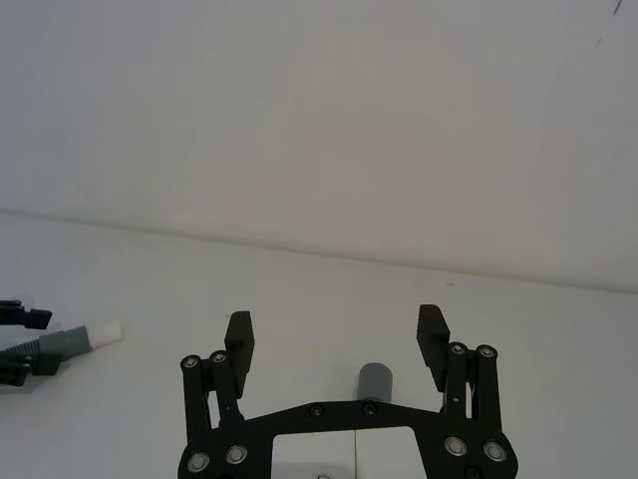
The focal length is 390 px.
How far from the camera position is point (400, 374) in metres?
0.36

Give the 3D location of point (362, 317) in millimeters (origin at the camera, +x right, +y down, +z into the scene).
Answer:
(46, 88, 440)

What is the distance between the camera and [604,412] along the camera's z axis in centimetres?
34.1

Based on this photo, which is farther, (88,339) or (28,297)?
(28,297)

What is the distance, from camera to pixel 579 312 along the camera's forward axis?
0.47 m

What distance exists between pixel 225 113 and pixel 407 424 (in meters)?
0.49

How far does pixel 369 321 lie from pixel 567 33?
38.0 centimetres

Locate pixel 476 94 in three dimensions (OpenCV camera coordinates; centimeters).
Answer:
(18.3, -17.1, 45.9)

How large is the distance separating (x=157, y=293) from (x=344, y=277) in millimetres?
233

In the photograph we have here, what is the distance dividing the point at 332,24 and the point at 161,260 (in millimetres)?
378

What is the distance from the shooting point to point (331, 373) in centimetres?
36.0

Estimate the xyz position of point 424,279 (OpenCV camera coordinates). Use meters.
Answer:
(0.138, 0.054, 0.525)

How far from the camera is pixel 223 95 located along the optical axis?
1.679ft

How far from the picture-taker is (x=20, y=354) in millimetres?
329

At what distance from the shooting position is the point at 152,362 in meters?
0.37

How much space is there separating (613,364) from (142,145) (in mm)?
641

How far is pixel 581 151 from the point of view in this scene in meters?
0.47

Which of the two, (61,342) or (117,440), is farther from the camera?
(61,342)

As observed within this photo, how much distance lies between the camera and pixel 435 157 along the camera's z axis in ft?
1.65

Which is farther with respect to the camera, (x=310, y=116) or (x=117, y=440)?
(x=310, y=116)

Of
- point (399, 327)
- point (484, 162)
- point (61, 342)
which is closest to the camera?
point (61, 342)

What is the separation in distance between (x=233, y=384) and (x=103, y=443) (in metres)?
0.22

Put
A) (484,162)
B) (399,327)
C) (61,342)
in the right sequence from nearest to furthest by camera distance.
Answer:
(61,342)
(399,327)
(484,162)
